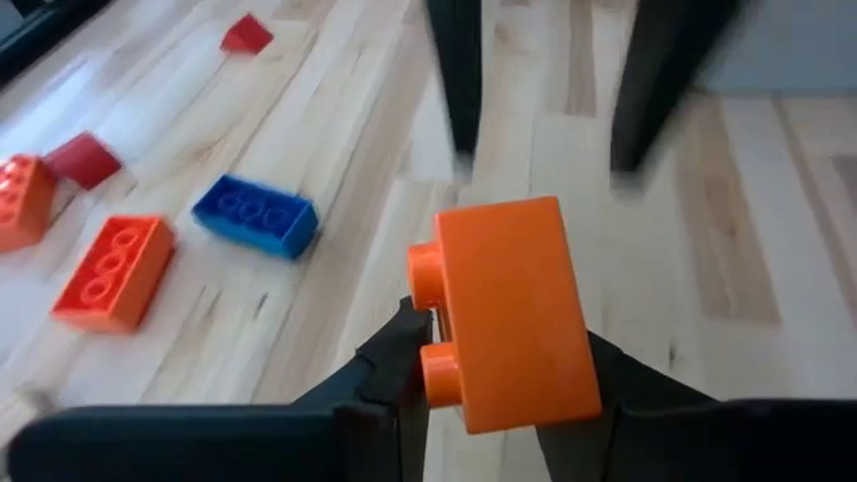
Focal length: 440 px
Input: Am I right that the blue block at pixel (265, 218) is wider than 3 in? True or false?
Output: False.
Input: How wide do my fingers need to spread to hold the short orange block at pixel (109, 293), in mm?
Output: Roughly 41 mm.
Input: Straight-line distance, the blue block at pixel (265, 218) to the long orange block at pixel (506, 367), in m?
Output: Roughly 0.211 m.
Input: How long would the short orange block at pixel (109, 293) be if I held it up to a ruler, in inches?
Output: Roughly 2.6 in.
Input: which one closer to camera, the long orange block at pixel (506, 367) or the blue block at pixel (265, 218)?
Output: The long orange block.
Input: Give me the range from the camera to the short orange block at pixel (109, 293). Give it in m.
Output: Roughly 0.221 m.
